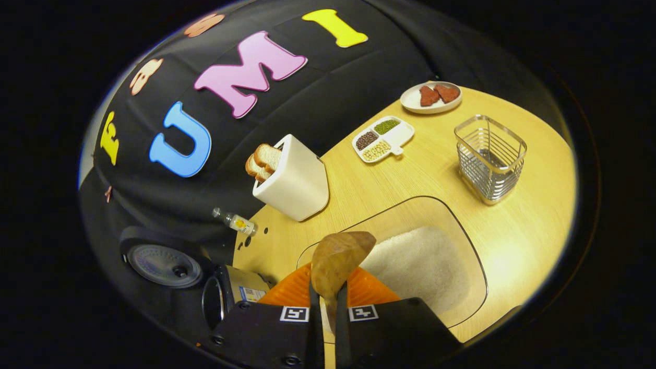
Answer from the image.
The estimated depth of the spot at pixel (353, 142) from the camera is 488 mm.
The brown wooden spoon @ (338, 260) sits 92 mm from the camera.
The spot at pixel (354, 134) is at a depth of 537 mm.
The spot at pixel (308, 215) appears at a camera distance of 429 mm.
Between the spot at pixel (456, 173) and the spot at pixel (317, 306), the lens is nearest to the spot at pixel (317, 306).
